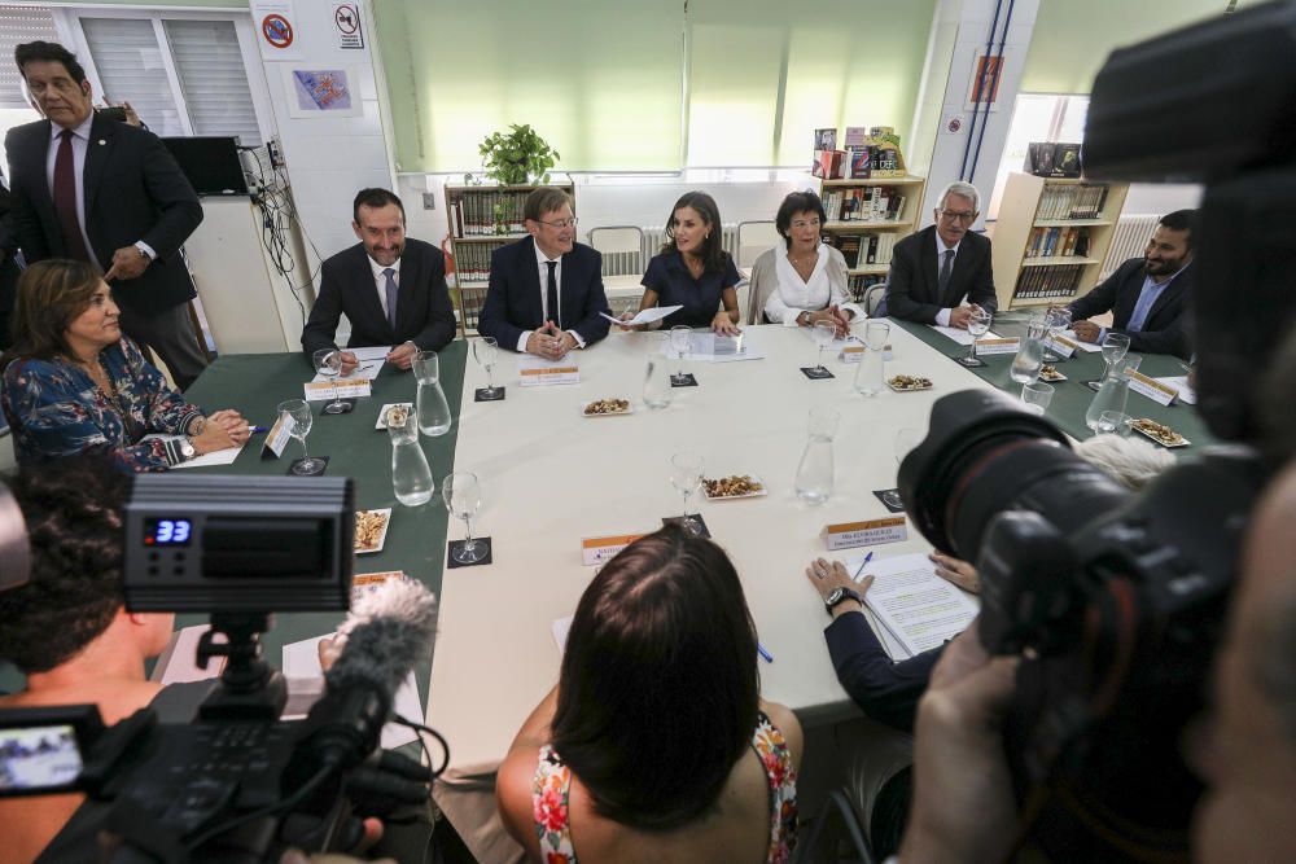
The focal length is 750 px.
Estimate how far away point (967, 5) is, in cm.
456.3
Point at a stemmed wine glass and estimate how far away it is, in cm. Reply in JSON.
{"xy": [465, 511], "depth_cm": 165.1}
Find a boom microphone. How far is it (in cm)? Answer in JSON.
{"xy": [371, 670], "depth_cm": 80.4}
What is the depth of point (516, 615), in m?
1.489
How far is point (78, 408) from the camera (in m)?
1.977
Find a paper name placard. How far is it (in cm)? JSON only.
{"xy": [866, 533], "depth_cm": 166.7}
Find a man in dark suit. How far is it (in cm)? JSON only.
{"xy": [382, 288], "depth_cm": 295.5}
